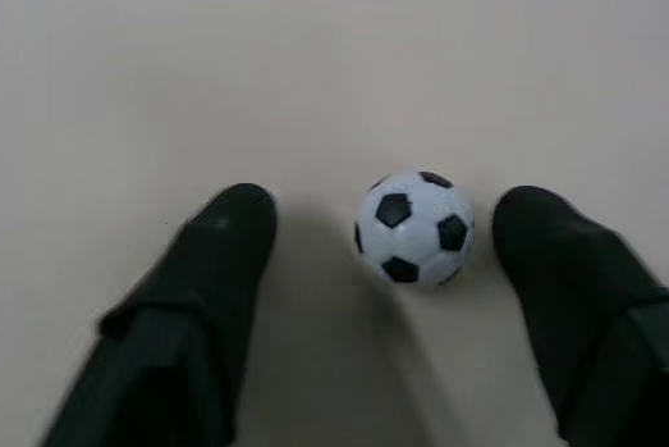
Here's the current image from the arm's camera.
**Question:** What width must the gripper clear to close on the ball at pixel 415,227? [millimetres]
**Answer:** 22 millimetres

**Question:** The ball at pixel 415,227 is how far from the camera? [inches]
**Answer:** 3.5 inches

